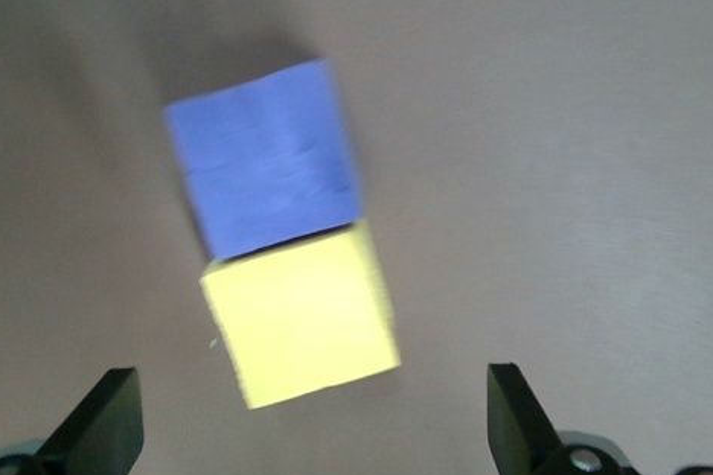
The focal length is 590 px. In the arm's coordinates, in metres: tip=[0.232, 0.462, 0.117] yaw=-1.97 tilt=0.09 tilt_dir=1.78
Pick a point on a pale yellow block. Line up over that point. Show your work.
Pale yellow block: pixel (300, 308)
Going straight down, the gripper lands at: (336, 285)
Gap right in the image ≈ -0.014 m
Gap up in the image ≈ -0.009 m
Image right, in the arm's axes = (cos(yaw), sin(yaw)) = (cos(-1.97), sin(-1.97)) = (-0.389, -0.921)
Image up, in the arm's axes = (-sin(yaw), cos(yaw)) = (0.921, -0.389)
Move = gap right × image right + gap up × image up = -0.014 × (-0.389, -0.921) + (-0.009) × (0.921, -0.389) = (-0.003, 0.016) m
Goal = tip + move = (0.232, 0.462) + (-0.003, 0.016) = (0.229, 0.478) m
Length of the move = √((-0.003)² + 0.016²) = 0.016 m
Lined up already (within 0.02 m)? 0.016 < 0.02, so yes
